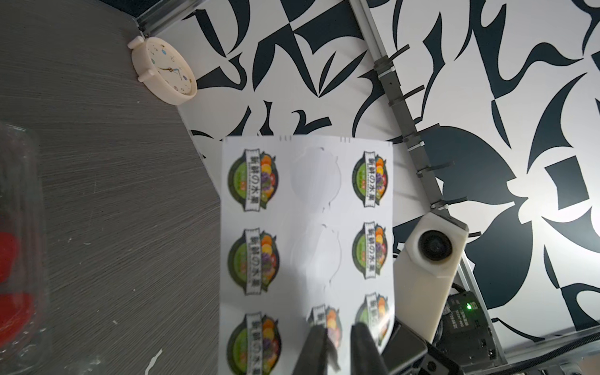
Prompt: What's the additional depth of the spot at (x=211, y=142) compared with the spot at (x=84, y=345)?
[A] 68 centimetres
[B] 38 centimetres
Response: B

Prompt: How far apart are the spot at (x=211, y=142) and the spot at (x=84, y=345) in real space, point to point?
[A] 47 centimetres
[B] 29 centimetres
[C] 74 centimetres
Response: A

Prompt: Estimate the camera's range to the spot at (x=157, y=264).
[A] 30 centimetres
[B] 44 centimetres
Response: B

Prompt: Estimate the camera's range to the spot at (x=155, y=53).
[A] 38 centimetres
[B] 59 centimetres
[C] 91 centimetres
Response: B

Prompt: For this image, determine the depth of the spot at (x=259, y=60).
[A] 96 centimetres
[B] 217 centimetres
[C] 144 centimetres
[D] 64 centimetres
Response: D

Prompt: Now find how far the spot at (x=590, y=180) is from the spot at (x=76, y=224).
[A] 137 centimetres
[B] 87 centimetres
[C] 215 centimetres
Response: B

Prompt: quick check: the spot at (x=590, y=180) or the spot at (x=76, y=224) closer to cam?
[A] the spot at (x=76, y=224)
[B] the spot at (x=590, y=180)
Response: A

